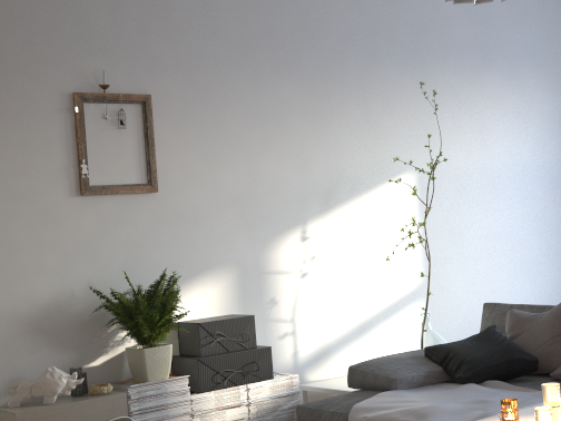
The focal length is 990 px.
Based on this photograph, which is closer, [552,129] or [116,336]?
[116,336]

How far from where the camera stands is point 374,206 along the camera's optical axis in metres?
5.60

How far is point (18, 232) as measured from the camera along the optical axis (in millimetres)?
4345

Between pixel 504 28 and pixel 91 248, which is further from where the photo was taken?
pixel 504 28

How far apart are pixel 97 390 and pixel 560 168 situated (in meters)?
3.74

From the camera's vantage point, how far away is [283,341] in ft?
16.9

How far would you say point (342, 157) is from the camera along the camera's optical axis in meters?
5.47

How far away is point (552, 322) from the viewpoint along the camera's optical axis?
15.4 feet

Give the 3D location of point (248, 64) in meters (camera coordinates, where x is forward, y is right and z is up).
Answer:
(5.13, -0.16, 0.76)

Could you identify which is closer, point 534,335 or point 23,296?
point 23,296

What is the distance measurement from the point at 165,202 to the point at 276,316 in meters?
0.87

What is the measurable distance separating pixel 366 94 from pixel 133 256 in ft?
5.74

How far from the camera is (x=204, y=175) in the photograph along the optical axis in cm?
493

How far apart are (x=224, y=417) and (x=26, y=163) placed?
1.46 meters

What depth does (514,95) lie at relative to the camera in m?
6.39

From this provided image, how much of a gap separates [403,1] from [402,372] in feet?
7.84

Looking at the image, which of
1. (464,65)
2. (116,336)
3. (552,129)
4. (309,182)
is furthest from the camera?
(552,129)

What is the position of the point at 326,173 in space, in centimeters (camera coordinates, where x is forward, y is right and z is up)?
(540, 25, 20)

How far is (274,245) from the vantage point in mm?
5157

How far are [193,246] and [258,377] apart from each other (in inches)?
28.0

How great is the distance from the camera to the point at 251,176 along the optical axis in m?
5.10

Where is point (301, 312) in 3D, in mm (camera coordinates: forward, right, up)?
(5237, 110, -541)

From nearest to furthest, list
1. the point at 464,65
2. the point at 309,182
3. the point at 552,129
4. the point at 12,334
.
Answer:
the point at 12,334 → the point at 309,182 → the point at 464,65 → the point at 552,129
